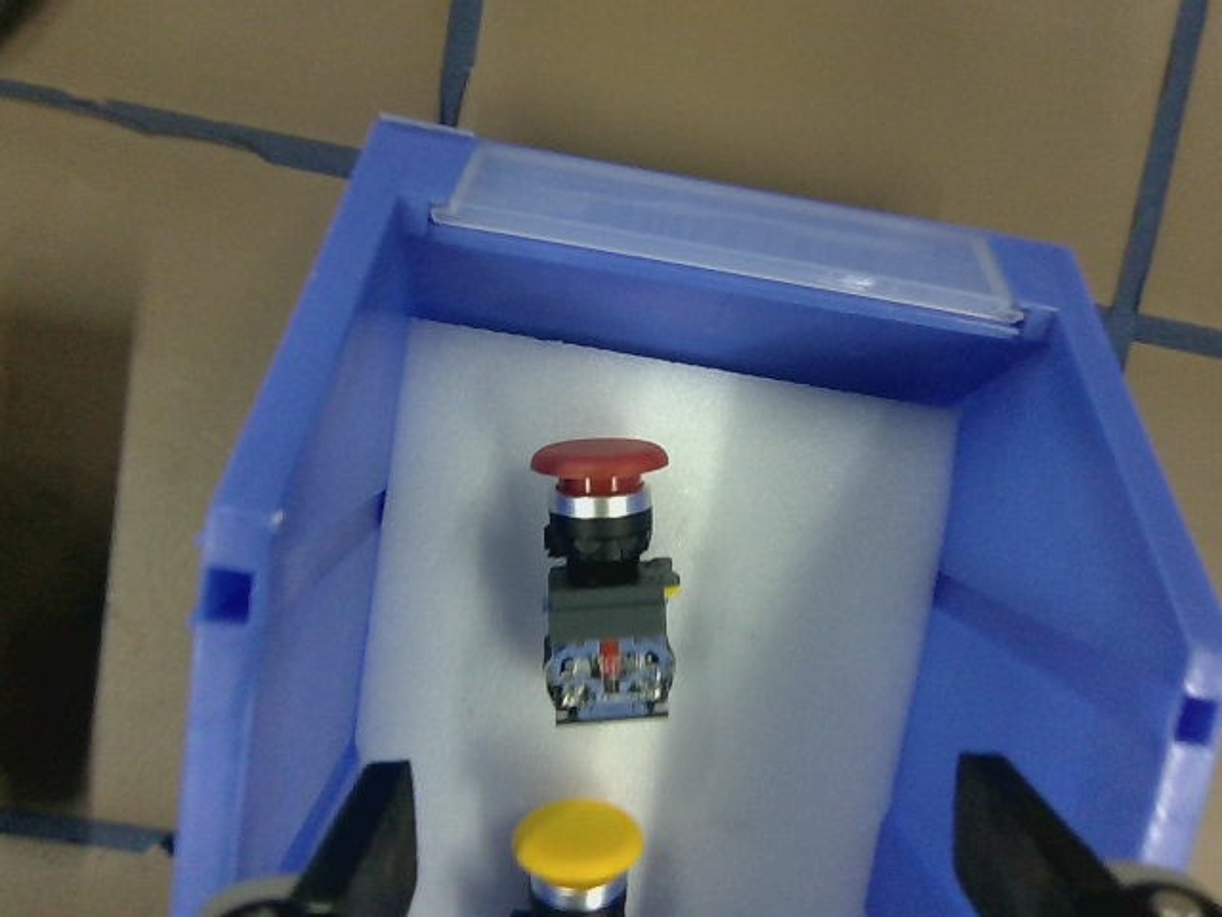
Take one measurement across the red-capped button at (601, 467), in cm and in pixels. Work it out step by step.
Real span ≈ 3.7 cm
Endpoints: (531, 467), (663, 467)
Span in pixels = 663 − 531 = 132 px
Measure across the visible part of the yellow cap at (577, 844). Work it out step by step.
Real span ≈ 3.9 cm
Endpoints: (514, 844), (642, 844)
Span in pixels = 642 − 514 = 128 px
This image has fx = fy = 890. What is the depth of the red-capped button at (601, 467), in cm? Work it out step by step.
Distance = focal length × real span ÷ span in pixels = 890 × 3.7 ÷ 132 = 24.9 cm
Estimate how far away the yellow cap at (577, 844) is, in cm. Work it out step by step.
Distance = focal length × real span ÷ span in pixels = 890 × 3.9 ÷ 128 = 27.1 cm
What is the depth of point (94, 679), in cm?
29.6
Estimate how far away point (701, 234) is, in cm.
23.6
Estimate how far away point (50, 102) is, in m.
0.28
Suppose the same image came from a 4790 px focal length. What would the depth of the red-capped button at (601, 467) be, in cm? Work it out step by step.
Distance = focal length × real span ÷ span in pixels = 4790 × 3.7 ÷ 132 = 134.3 cm
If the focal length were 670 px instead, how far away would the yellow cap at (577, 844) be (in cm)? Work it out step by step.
Distance = focal length × real span ÷ span in pixels = 670 × 3.9 ÷ 128 = 20.4 cm
